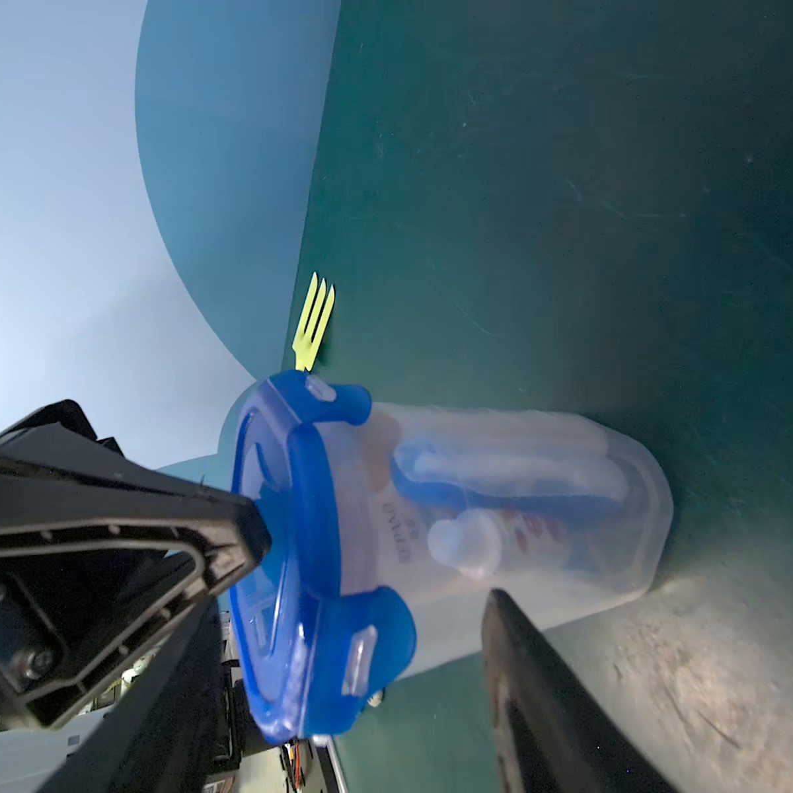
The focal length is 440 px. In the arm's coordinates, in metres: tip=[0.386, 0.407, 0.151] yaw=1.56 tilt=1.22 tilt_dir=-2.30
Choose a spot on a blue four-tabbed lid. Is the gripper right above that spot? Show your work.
Blue four-tabbed lid: at (305, 549)
Going straight down, the gripper lands at: (363, 621)
Gap right in the image ≈ -0.007 m
Gap up in the image ≈ 0.014 m
Image right, in the arm's axes = (cos(yaw), sin(yaw)) = (cos(1.56), sin(1.56)) = (0.011, 1.000)
Image up, in the arm's axes = (-sin(yaw), cos(yaw)) = (-1.000, 0.011)
Move = gap right · image right + gap up · image up = -0.007 · (0.011, 1.000) + 0.014 · (-1.000, 0.011) = (-0.014, -0.007) m
Target = tip + move = (0.386, 0.407) + (-0.014, -0.007) = (0.372, 0.400) m
Distance to move = √((-0.014)² + (-0.007)²) = 0.016 m
Lined up (within 0.02 m)? 0.016 < 0.02, so yes
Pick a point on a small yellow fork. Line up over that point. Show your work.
Small yellow fork: at (314, 319)
Going straight down, the gripper lands at: (363, 621)
Gap right in the image ≈ -0.350 m
Gap up in the image ≈ 0.183 m
Image right, in the arm's axes = (cos(yaw), sin(yaw)) = (cos(1.56), sin(1.56)) = (0.011, 1.000)
Image up, in the arm's axes = (-sin(yaw), cos(yaw)) = (-1.000, 0.011)
Move = gap right · image right + gap up · image up = -0.350 · (0.011, 1.000) + 0.183 · (-1.000, 0.011) = (-0.187, -0.348) m
Target = tip + move = (0.386, 0.407) + (-0.187, -0.348) = (0.199, 0.059) m
Distance to move = √((-0.187)² + (-0.348)²) = 0.395 m
Lined up already (within 0.02 m)? 0.395 ≥ 0.02, so no
